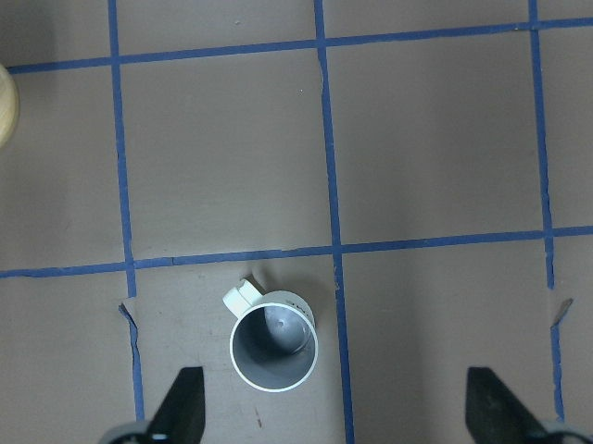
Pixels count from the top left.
What's the distance from my viewpoint to the point at (x=47, y=198)?
[1] 34.9 cm [2] 50.1 cm [3] 72.0 cm

[2]

What's the distance from my viewpoint to the point at (x=374, y=376)?
[1] 49.3 cm [2] 15.0 cm [3] 27.2 cm

[1]

What's the distance from my viewpoint to the point at (x=266, y=240)?
[1] 104.6 cm [2] 151.9 cm [3] 72.0 cm [4] 49.6 cm

[4]

What's the distance from my viewpoint to the point at (x=534, y=272)?
[1] 85.5 cm [2] 48.9 cm [3] 149.5 cm

[2]

What's the distance from my viewpoint to the point at (x=308, y=230)?
[1] 189.3 cm [2] 96.8 cm [3] 25.3 cm [4] 49.5 cm

[4]

